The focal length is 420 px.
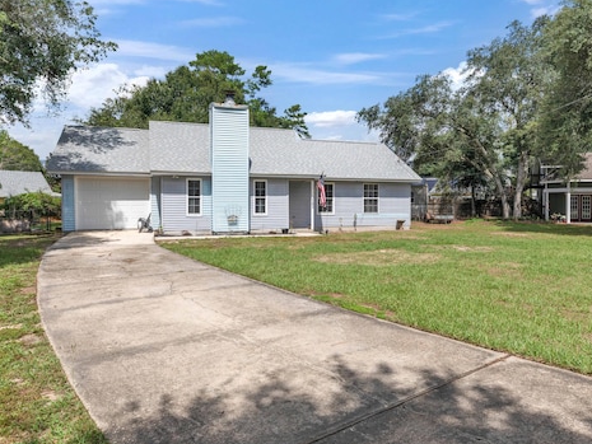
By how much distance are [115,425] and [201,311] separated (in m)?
2.73

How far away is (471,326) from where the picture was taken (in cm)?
464

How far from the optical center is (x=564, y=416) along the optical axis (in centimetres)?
274

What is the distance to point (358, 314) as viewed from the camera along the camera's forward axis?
5238 millimetres

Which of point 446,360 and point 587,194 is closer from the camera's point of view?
point 446,360

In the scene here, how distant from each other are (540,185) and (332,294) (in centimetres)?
2756

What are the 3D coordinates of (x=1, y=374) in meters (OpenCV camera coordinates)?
(-2.41, 1.25, 3.61)

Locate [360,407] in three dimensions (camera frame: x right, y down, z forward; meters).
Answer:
(0.46, 1.29, 2.94)

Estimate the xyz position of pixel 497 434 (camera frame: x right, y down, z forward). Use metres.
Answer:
(1.23, 1.30, 2.56)

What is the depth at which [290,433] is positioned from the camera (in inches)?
104

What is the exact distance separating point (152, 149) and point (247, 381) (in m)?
15.1

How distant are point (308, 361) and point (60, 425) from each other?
6.19 ft

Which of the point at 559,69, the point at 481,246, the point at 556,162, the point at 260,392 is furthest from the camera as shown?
the point at 556,162

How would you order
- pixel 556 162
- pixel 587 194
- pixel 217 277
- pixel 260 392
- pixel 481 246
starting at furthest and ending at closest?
pixel 587 194 > pixel 556 162 > pixel 481 246 > pixel 217 277 > pixel 260 392

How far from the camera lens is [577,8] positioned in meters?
15.4

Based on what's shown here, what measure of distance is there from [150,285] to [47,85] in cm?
1435

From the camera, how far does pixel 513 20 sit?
945 inches

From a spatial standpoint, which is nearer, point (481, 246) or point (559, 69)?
point (481, 246)

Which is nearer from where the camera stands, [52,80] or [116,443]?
[116,443]

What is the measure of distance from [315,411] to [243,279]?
4802 millimetres

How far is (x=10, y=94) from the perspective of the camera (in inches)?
644

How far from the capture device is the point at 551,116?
55.9ft

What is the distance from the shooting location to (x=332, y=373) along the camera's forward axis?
11.6ft
